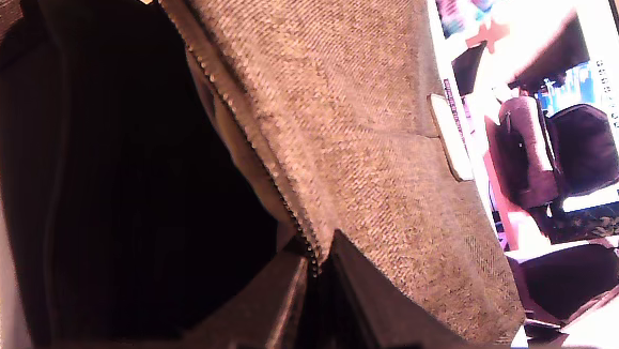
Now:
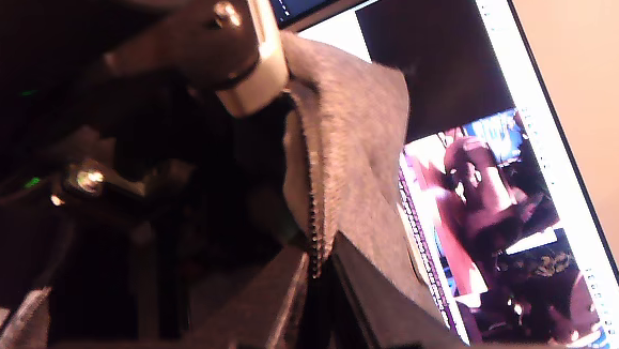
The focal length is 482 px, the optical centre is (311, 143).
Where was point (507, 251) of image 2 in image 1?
[564, 208]
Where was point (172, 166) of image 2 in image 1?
moved
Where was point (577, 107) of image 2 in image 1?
out of view
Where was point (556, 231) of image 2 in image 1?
out of view
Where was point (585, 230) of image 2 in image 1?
out of view
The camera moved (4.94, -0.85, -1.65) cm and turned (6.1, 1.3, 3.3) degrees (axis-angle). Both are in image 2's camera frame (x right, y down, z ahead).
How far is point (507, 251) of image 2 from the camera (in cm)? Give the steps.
Match in image 1: (564, 208)
Lens distortion: small
Corrected for the turn = (564, 208) rotated by (-6.1, -1.3, -3.3) degrees = (560, 245)
Parallax in x = 560 - 507 = 53 px
Pixels from centre = 560 - 311 = 249 px
Depth = (focal length * move right - pixels from centre * move ahead) / parallax = (482 * 4.94 - 249 * (-1.65)) / 53 = (2381.08 - (-410.85)) / 53 = 2791.93 / 53 = 52.7 cm
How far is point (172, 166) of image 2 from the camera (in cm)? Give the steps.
Match in image 1: it moved, so can't triangulate
Depth by eye: about 16.0 cm
